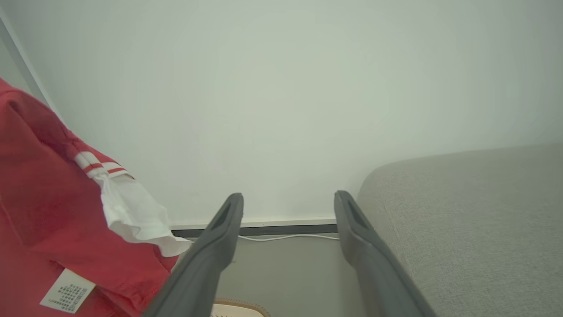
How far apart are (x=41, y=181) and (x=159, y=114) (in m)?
0.66

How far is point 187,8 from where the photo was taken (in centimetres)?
60.1

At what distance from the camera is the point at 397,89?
60.3cm

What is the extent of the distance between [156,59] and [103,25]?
6.61 inches

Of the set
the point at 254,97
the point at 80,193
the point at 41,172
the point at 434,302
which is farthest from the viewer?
the point at 254,97

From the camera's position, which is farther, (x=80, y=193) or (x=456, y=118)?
(x=456, y=118)

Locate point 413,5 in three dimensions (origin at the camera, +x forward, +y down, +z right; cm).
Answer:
(52.0, -34.1, 29.5)

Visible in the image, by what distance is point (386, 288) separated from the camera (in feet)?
0.20

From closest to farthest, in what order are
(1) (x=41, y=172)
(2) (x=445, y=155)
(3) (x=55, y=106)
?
(1) (x=41, y=172) < (2) (x=445, y=155) < (3) (x=55, y=106)

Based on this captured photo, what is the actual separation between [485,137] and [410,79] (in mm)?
281

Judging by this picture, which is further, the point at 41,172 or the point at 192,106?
the point at 192,106

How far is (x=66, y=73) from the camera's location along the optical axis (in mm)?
727

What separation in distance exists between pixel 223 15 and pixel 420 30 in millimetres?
474

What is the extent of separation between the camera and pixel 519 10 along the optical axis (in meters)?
0.48

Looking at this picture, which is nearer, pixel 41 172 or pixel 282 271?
pixel 41 172

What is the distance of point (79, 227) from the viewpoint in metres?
0.17

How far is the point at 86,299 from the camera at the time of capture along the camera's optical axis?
17.3cm

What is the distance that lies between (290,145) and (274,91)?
0.545ft

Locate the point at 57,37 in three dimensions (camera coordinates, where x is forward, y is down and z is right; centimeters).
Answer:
(68.1, -36.1, -66.7)

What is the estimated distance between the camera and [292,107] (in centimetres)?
66.9

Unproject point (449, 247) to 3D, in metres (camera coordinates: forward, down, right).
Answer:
(0.271, 0.112, 0.212)

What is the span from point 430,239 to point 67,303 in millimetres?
391

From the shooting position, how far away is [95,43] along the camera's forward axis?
67.4 cm
